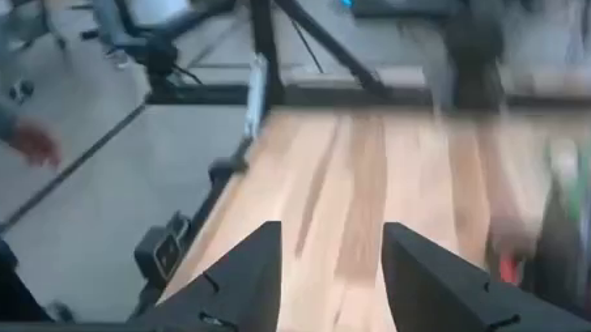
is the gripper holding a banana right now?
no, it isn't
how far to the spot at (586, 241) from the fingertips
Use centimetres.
Around 37 cm to the spot at (586, 241).
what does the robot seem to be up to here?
it's hard to tell, but the blur suggests the gripper is moving around above a wooden tabletop with nothing clearly in its grasp.
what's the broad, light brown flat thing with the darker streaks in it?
it looks like a wooden tabletop.
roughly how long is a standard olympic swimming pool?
it's 50 meters long.
